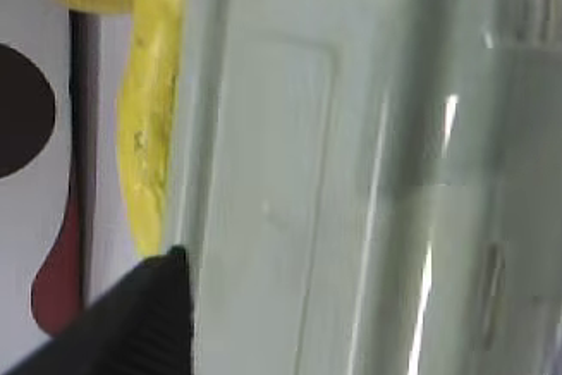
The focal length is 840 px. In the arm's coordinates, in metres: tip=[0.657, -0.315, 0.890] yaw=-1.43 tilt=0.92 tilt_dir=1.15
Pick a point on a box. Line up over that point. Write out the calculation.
Box: pixel (361, 141)
Where the gripper would land: (536, 276)
Gap right in the image: about -0.027 m
Gap up in the image: about 0.024 m
Image right, in the arm's axes = (cos(yaw), sin(yaw)) = (cos(-1.43), sin(-1.43)) = (0.140, -0.990)
Image up, in the arm's axes = (-sin(yaw), cos(yaw)) = (0.990, 0.140)
Move = gap right * image right + gap up * image up = -0.027 * (0.140, -0.990) + 0.024 * (0.990, 0.140) = (0.020, 0.030) m
Goal = tip + move = (0.657, -0.315) + (0.020, 0.030) = (0.677, -0.285) m
Distance to move = sqrt(0.020^2 + 0.030^2) = 0.036 m
Lined up before moving (within 0.02 m)? 0.036 >= 0.02, so no
